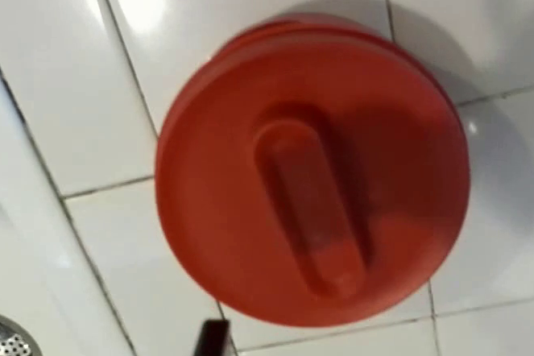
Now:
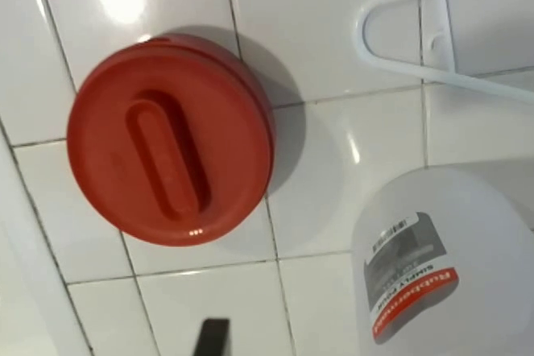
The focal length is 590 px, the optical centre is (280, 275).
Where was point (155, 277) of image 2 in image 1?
[261, 350]
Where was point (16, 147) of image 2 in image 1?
[68, 198]
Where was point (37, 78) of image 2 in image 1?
[92, 99]
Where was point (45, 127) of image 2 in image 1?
[107, 168]
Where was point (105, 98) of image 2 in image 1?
[217, 123]
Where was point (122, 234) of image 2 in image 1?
[217, 300]
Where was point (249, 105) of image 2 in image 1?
[445, 111]
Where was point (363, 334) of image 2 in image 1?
out of view
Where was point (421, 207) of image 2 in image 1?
out of view
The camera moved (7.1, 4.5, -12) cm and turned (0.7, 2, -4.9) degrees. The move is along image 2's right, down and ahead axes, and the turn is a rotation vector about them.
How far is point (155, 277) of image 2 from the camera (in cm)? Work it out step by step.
Match in image 1: (261, 350)
Lens distortion: small
Corrected for the turn = (261, 350) rotated by (-0.7, -2, 4.9) degrees = (234, 355)
Shift in x = 234 - 155 = 79 px
Pixels from centre = 234 - 280 = -46 px
Depth = (focal length · move right - pixels from centre · move ahead) / shift = (590 · 7.1 - (-46) · (-12)) / 79 = (4189 - 552) / 79 = 3637 / 79 = 46.0 cm
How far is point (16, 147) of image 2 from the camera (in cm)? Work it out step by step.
Match in image 1: (68, 198)
Lens distortion: small
Corrected for the turn = (68, 198) rotated by (-0.7, -2, 4.9) degrees = (52, 185)
Shift in y = 185 - 147 = 38 px
Pixels from centre = 185 - 275 = -90 px
Depth = (focal length · move down - pixels from centre · move ahead) / shift = (590 · 4.5 - (-90) · (-12)) / 38 = (2655 - 1080) / 38 = 1575 / 38 = 41.4 cm
